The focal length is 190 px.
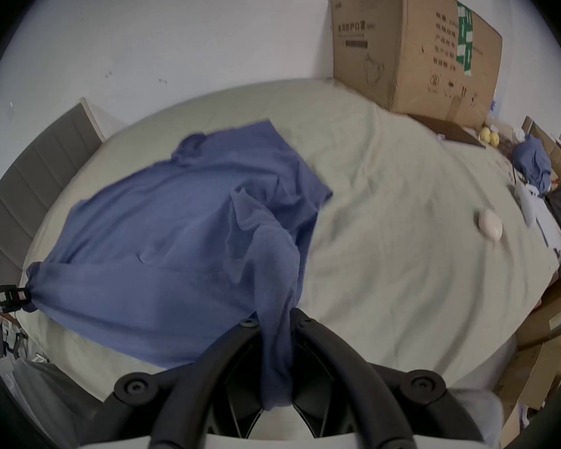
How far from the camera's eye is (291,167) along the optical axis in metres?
0.28

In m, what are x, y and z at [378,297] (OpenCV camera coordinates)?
(0.094, 0.069, 0.158)

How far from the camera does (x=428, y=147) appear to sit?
31.5cm

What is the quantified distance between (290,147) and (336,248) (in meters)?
0.20

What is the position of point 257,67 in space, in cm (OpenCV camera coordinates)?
(-12.2, -81.8, 76.6)

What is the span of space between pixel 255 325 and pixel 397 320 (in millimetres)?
142

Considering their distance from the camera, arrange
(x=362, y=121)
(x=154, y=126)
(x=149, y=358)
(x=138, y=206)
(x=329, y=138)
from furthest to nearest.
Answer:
(x=154, y=126)
(x=362, y=121)
(x=329, y=138)
(x=138, y=206)
(x=149, y=358)

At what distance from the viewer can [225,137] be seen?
0.34 meters

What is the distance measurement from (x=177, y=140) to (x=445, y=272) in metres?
0.61

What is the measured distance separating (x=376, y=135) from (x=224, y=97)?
645 millimetres

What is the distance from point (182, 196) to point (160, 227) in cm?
5.9

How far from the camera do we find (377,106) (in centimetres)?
47.5

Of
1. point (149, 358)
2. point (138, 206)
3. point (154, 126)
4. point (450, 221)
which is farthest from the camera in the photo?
point (154, 126)

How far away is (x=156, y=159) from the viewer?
381 millimetres

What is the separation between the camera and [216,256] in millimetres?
199

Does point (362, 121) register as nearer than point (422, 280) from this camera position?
No

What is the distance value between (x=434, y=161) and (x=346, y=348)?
39.4 centimetres

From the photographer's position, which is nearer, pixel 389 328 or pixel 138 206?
pixel 389 328

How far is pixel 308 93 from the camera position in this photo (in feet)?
1.88

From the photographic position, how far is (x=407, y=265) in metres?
0.17

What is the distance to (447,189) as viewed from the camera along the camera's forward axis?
23.5 cm

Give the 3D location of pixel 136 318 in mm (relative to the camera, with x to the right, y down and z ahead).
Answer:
(-167, 107, 159)

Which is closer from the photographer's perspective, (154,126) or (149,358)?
(149,358)
